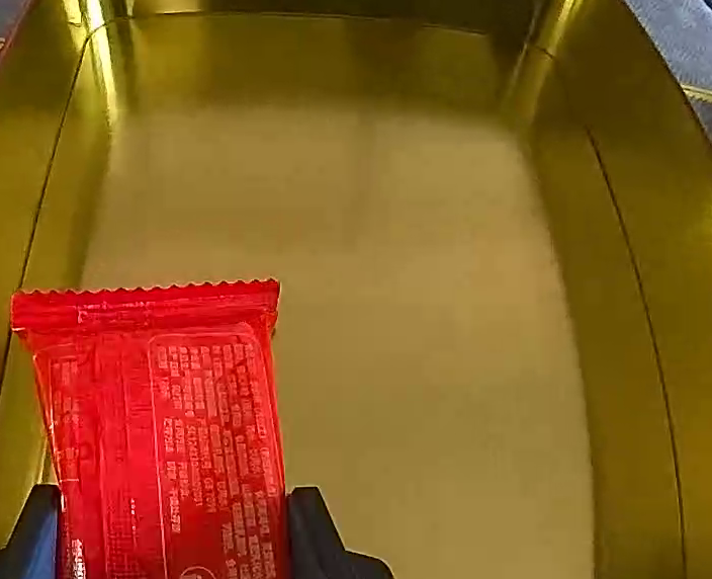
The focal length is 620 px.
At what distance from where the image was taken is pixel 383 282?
16.2cm

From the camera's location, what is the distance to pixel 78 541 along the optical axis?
0.09 m

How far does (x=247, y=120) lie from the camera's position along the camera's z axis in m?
0.18

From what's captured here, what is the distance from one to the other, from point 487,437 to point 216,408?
0.07 m

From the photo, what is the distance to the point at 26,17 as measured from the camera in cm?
12.9

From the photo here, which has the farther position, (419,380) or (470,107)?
(470,107)

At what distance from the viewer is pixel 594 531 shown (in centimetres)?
13.8

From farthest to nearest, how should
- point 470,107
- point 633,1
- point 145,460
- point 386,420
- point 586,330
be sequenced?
point 633,1 → point 470,107 → point 586,330 → point 386,420 → point 145,460

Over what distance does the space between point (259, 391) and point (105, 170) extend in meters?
0.09

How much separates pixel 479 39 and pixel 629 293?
10.7 centimetres

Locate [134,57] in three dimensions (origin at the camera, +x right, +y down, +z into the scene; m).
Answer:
(-0.071, -0.080, 0.191)

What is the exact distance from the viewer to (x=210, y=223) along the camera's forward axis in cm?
16.3

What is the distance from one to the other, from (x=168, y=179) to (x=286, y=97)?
4.9cm

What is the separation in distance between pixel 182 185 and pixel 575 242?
116 mm

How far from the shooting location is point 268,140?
0.592 feet

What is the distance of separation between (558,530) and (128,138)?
0.523 feet

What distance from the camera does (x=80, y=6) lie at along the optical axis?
0.17 meters

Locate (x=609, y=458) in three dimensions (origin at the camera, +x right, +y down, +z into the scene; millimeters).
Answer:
(68, 40, 148)

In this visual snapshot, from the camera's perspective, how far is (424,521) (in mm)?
133

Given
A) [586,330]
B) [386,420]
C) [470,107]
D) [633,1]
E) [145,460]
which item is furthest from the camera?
[633,1]

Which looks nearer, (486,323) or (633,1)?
(486,323)

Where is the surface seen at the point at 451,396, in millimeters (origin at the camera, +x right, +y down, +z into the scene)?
(24, 25, 149)

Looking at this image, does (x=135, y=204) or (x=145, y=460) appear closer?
(x=145, y=460)
